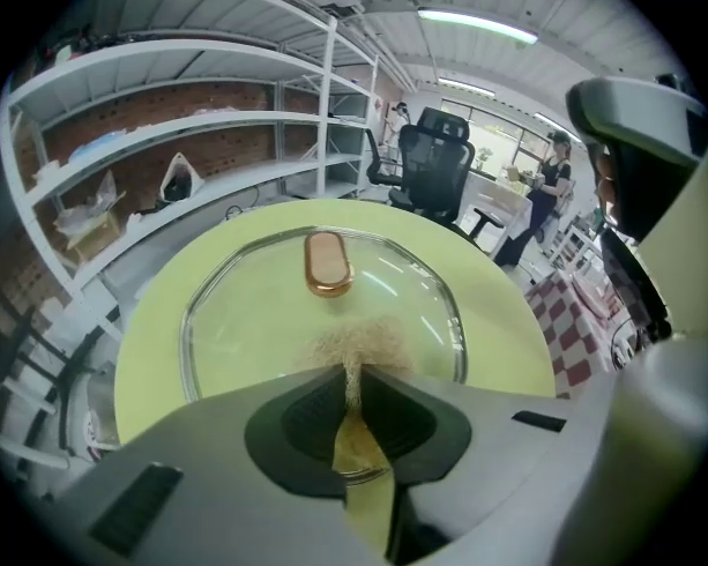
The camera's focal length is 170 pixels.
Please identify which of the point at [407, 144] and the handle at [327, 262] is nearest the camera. The handle at [327, 262].
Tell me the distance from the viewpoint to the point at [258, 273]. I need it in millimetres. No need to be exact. 211 millimetres.
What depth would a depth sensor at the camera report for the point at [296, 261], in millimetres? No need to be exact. 235 millimetres.
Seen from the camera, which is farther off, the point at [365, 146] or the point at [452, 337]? The point at [365, 146].
